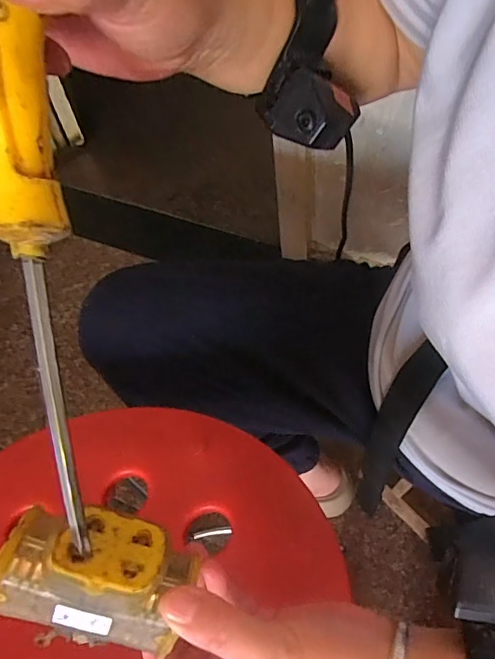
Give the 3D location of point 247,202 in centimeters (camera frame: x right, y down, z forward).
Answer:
(1.5, -29.0, 123.3)

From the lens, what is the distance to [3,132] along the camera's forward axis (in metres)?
0.165

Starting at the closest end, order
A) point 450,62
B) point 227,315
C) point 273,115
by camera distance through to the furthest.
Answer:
point 450,62
point 273,115
point 227,315

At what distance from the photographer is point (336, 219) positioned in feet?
2.674

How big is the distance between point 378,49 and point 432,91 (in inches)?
4.06

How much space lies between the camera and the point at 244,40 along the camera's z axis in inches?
9.96

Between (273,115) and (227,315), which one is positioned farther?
(227,315)

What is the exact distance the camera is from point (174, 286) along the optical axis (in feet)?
1.546

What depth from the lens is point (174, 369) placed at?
452 millimetres

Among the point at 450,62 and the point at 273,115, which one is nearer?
the point at 450,62

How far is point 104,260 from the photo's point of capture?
1.168m

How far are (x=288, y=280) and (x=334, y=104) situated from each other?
0.747 feet

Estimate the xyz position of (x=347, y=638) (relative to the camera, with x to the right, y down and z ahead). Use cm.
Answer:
(4.6, 14.2, 20.2)

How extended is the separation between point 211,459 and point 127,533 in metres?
0.138

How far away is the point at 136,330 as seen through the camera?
443mm

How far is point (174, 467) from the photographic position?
349mm

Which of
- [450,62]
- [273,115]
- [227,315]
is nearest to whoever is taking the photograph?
[450,62]

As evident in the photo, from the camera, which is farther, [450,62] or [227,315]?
[227,315]

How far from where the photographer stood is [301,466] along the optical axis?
62.8cm

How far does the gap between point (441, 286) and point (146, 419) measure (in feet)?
0.795

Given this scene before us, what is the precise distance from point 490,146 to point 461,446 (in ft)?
0.698

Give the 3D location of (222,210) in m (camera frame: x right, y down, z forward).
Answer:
(-0.045, -0.268, 1.237)

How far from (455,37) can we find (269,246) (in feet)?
3.015
